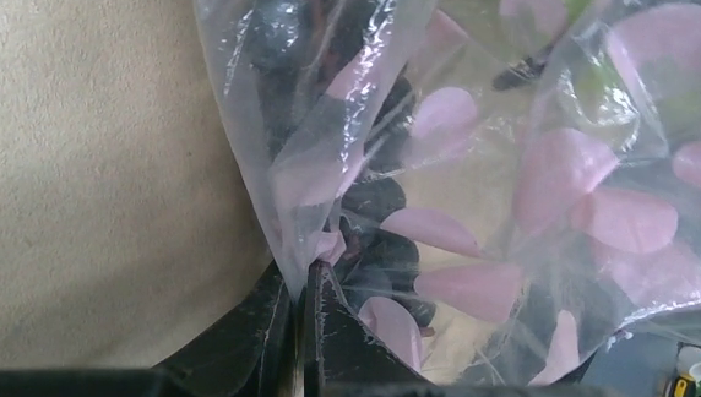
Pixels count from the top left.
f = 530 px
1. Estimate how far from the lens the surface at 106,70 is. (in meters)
The depth is 0.130 m.
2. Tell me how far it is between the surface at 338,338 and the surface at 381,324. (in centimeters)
Close to 6.7 cm.
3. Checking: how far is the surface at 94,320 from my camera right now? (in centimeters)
Somewhere near 13.8 cm.
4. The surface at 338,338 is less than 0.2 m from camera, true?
yes
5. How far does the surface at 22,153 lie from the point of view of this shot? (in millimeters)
The camera is 118 mm from the surface at 22,153.
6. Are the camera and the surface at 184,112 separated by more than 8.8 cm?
yes
